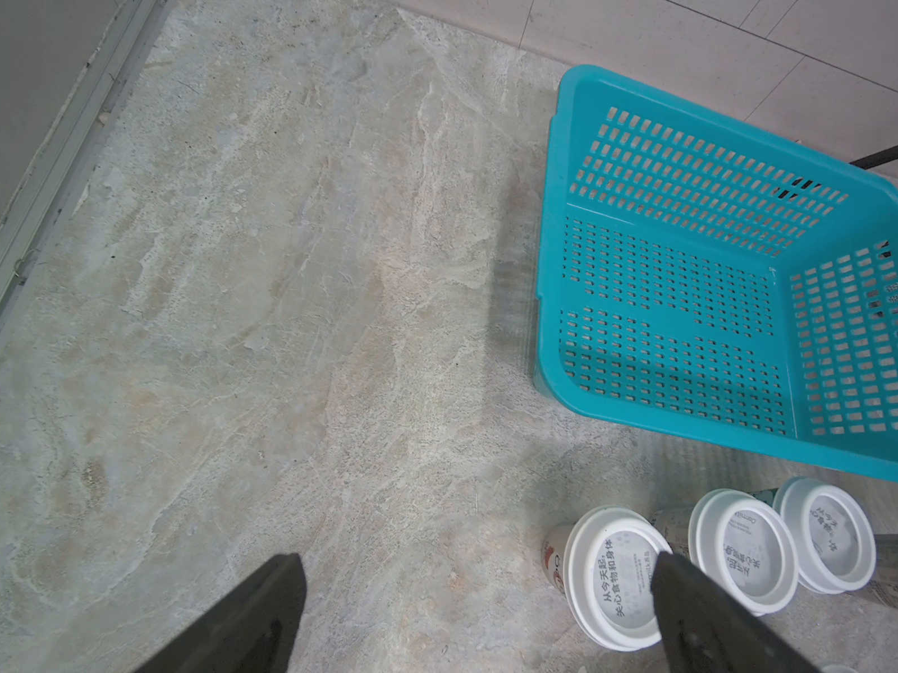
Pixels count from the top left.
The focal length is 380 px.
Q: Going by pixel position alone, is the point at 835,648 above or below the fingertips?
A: below
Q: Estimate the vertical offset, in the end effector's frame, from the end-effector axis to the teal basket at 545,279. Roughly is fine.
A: up: 21 millimetres
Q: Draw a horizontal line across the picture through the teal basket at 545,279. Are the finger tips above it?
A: no
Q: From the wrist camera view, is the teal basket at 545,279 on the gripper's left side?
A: no
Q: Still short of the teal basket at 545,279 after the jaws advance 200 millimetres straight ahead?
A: no
